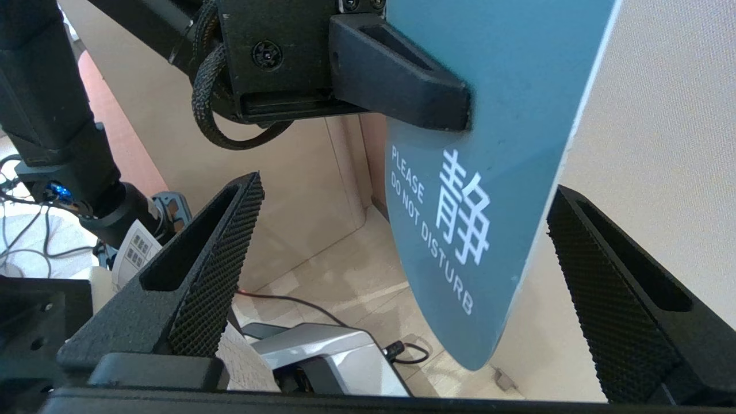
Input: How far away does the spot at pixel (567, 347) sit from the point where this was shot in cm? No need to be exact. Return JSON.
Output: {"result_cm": 54}
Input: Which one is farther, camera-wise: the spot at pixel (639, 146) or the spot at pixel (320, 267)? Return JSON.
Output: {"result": "spot at pixel (320, 267)"}
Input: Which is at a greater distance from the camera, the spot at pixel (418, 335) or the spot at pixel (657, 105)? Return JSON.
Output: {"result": "spot at pixel (418, 335)"}
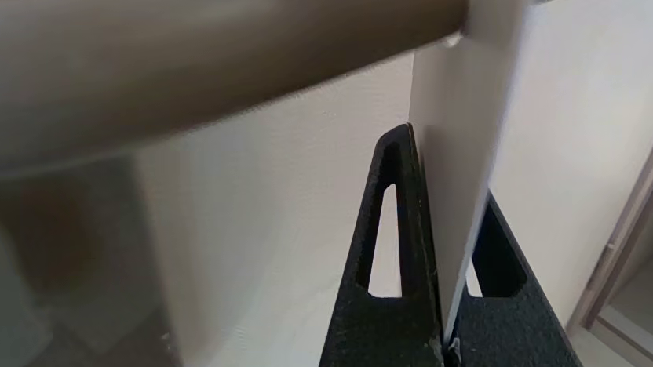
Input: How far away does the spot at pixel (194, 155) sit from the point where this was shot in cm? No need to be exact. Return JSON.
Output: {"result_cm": 16}
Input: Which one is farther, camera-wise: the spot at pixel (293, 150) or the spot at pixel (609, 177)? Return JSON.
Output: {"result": "spot at pixel (609, 177)"}
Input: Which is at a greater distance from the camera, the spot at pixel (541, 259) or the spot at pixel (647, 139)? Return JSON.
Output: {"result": "spot at pixel (647, 139)"}
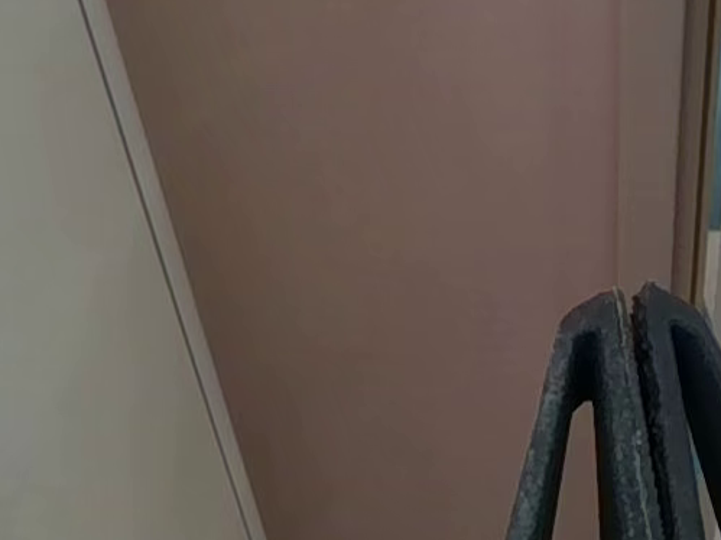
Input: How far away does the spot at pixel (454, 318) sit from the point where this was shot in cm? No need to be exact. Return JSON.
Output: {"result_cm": 62}
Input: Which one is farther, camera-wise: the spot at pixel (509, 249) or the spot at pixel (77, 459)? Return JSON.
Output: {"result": "spot at pixel (509, 249)"}
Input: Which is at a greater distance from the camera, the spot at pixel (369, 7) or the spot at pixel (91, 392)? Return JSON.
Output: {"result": "spot at pixel (369, 7)"}
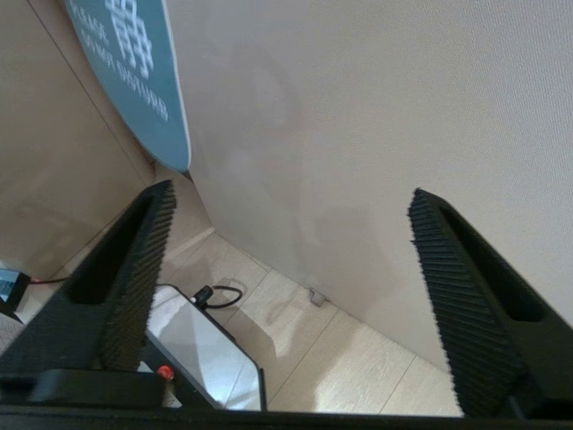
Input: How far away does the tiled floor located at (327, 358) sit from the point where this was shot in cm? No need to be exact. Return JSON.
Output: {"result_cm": 82}
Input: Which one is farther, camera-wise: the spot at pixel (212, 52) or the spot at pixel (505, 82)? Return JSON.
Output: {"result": "spot at pixel (212, 52)"}
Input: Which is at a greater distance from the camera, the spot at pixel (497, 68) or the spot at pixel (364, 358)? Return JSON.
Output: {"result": "spot at pixel (364, 358)"}
